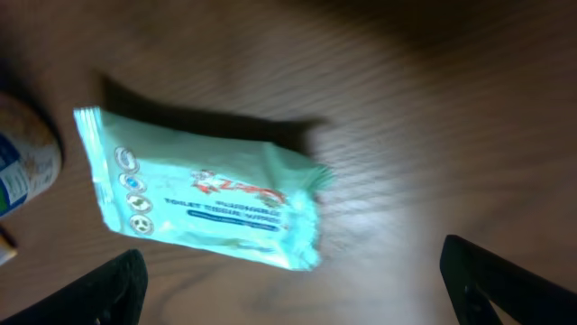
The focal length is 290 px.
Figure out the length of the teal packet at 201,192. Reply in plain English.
I make the teal packet at 201,192 about 11.8 centimetres.
